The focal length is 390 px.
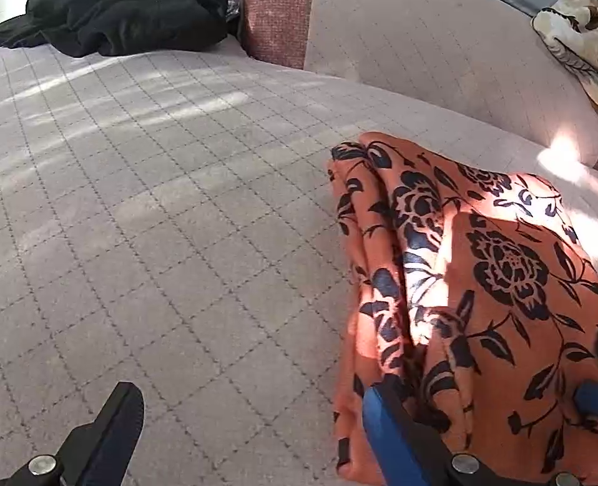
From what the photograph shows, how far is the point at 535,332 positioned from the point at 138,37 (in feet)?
1.644

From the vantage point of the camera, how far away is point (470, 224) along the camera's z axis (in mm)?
225

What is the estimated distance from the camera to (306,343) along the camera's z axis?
20.1 cm

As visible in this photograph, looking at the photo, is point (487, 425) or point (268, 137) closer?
point (487, 425)

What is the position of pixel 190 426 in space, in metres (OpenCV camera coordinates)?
(-0.048, 0.083, 0.154)

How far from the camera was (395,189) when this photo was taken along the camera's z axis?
8.96 inches

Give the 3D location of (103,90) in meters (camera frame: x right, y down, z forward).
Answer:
(-0.208, -0.175, 0.361)

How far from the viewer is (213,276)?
0.219 meters

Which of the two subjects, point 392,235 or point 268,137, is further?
point 268,137

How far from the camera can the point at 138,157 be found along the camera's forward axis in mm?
286

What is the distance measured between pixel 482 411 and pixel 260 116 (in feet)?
1.082

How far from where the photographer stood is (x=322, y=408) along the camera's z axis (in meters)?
0.176

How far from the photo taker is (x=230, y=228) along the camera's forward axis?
9.83 inches

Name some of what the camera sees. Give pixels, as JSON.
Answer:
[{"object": "folded orange floral garment", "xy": [477, 309]}]

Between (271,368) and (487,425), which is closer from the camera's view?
(487,425)

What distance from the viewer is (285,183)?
0.980ft

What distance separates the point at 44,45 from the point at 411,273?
574mm

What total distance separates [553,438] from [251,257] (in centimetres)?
19.8
